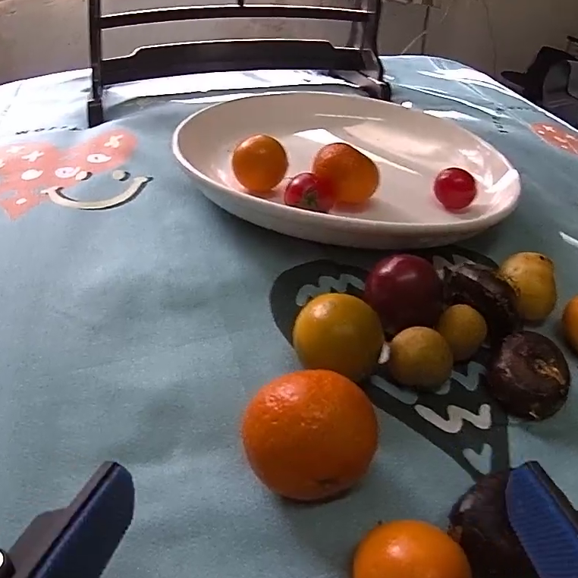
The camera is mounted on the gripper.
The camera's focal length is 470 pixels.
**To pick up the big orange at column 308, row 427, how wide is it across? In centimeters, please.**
4cm.

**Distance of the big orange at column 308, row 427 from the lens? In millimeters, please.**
139mm.

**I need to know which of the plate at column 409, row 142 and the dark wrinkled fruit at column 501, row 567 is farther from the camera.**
The plate.

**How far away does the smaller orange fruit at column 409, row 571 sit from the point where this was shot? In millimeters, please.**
115mm.

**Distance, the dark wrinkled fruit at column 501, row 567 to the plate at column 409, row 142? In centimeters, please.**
37cm.

